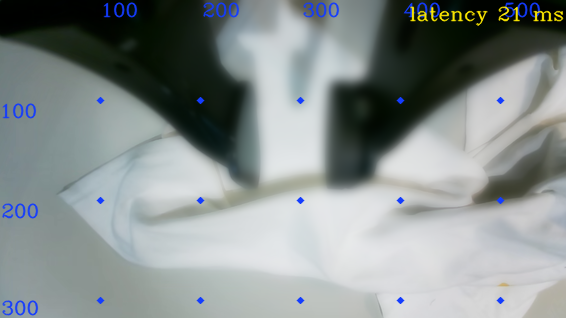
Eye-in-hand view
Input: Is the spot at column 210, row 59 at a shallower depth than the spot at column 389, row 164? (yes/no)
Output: Yes.
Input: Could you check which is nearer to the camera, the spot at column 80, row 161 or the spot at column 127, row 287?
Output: spot at column 80, row 161
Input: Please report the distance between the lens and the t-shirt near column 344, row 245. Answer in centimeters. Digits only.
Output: 26.4
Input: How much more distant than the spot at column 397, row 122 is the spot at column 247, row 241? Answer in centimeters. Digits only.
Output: 17.3
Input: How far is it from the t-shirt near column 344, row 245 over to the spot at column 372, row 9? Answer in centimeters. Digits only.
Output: 22.2
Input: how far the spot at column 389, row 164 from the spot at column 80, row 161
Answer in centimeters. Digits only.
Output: 29.0
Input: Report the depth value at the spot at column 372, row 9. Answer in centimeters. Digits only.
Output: 21.4
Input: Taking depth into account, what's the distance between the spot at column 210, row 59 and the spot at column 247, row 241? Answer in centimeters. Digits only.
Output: 20.3
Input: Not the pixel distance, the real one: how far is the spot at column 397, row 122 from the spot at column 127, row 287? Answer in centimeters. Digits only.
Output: 31.4
